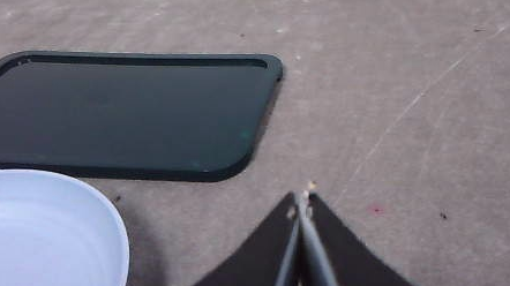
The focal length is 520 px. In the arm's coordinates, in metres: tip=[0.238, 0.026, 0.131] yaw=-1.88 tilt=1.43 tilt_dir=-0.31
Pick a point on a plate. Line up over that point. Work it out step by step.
Plate: pixel (5, 246)
Going straight down, the gripper lands: below the image
Offset right in the image ~ -0.175 m
Offset up in the image ~ 0.131 m
Image right, in the arm's axes = (cos(yaw), sin(yaw)) = (cos(-1.88), sin(-1.88)) = (-0.304, -0.953)
Image up, in the arm's axes = (-sin(yaw), cos(yaw)) = (0.953, -0.304)
Move = offset right * image right + offset up * image up = -0.175 * (-0.304, -0.953) + 0.131 * (0.953, -0.304) = (0.178, 0.127) m
New position = tip + move = (0.238, 0.026) + (0.178, 0.127) = (0.416, 0.153) m
Length of the move = sqrt(0.178**2 + 0.127**2) = 0.219 m
Lined up already (within 0.02 m)? 0.219 >= 0.02, so no
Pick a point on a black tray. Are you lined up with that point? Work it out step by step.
Black tray: pixel (107, 112)
Going straight down, the gripper lands: below the image
Offset right in the image ~ -0.151 m
Offset up in the image ~ 0.253 m
Image right, in the arm's axes = (cos(yaw), sin(yaw)) = (cos(-1.88), sin(-1.88)) = (-0.304, -0.953)
Image up, in the arm's axes = (-sin(yaw), cos(yaw)) = (0.953, -0.304)
Move = offset right * image right + offset up * image up = -0.151 * (-0.304, -0.953) + 0.253 * (0.953, -0.304) = (0.287, 0.067) m
New position = tip + move = (0.238, 0.026) + (0.287, 0.067) = (0.525, 0.093) m
Length of the move = sqrt(0.287**2 + 0.067**2) = 0.295 m
Lined up (within 0.02 m)? 0.295 >= 0.02, so no
